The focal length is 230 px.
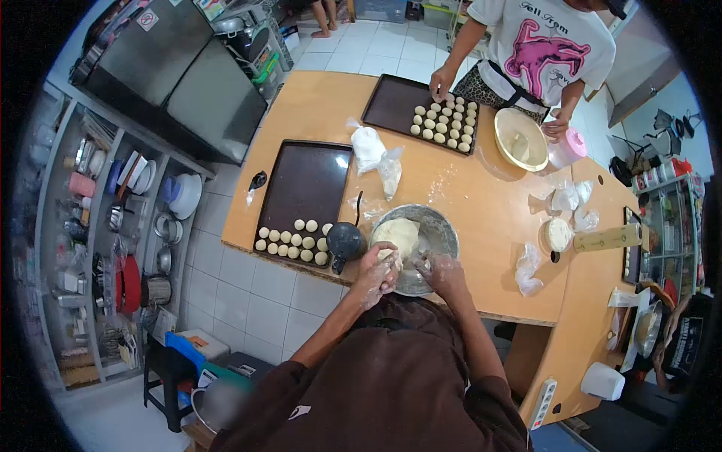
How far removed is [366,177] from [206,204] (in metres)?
1.44

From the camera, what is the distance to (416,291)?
0.56 m

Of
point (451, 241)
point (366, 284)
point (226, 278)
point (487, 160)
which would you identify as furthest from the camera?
point (226, 278)

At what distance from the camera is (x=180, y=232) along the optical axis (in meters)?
1.28

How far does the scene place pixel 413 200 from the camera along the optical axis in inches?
25.41

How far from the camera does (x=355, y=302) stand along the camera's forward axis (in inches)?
16.34

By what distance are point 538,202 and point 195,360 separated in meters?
1.90

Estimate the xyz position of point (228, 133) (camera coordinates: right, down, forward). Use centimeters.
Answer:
(-104.1, -75.9, 139.4)

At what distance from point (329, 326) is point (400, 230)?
0.29 m

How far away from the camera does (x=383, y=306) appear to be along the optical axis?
49.7 centimetres

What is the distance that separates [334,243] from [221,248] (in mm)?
1317

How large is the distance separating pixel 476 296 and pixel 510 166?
1.451 feet

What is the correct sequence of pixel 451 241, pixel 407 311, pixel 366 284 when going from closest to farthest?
1. pixel 366 284
2. pixel 407 311
3. pixel 451 241

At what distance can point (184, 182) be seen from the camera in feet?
4.05

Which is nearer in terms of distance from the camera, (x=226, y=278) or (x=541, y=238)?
(x=541, y=238)

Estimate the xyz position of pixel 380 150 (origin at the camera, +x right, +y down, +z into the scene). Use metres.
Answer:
(0.040, -0.243, 0.639)

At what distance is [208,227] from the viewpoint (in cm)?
142.8

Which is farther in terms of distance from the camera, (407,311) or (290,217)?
(290,217)

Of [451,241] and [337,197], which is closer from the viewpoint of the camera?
[451,241]

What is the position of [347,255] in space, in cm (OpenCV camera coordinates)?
(-4.2, 4.7, 52.7)

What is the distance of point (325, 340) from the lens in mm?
397

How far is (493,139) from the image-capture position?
657mm

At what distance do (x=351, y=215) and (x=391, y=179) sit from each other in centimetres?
15.1
